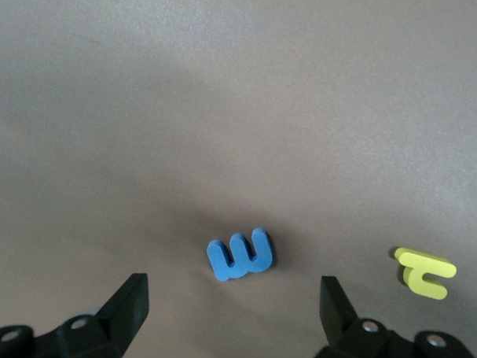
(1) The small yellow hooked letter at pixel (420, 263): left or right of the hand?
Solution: right
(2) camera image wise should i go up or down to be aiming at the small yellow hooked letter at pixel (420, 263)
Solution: up
